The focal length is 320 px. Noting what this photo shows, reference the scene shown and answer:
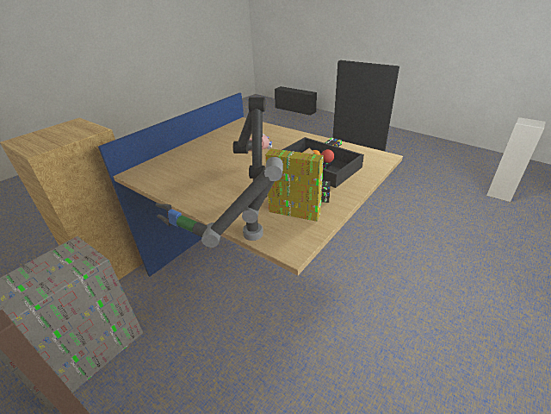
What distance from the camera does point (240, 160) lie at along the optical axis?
182.0 centimetres

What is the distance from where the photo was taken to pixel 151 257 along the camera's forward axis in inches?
83.97

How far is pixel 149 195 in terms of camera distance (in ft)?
5.147

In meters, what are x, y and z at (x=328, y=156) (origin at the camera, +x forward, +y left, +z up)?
(1.607, -0.264, 0.251)

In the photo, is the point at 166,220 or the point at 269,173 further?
the point at 166,220

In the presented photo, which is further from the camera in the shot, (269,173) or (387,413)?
(387,413)

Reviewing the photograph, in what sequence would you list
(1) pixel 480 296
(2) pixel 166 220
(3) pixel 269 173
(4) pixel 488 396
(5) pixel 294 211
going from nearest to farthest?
1. (3) pixel 269 173
2. (2) pixel 166 220
3. (5) pixel 294 211
4. (4) pixel 488 396
5. (1) pixel 480 296

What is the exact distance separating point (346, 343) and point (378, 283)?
492 millimetres

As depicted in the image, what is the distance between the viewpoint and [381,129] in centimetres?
276.5

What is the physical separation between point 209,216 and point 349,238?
132.3cm

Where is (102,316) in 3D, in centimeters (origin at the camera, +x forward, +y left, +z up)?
(156.5, 84.0, -53.4)

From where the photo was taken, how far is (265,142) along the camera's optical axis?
64.86 inches

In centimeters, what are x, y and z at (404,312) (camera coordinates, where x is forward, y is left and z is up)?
(186.5, -74.6, -61.1)

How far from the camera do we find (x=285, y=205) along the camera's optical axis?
1355 mm

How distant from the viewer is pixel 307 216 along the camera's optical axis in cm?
134.4

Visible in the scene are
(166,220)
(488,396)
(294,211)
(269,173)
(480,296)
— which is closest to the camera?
(269,173)

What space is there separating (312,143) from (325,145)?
8.2cm

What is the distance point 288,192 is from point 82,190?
1.207 m

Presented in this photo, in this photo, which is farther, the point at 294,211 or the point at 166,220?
the point at 294,211

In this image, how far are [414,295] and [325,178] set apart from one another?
39.13 inches

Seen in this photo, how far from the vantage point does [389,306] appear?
1903 millimetres

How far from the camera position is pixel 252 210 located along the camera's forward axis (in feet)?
3.880

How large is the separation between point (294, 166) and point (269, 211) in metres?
0.266
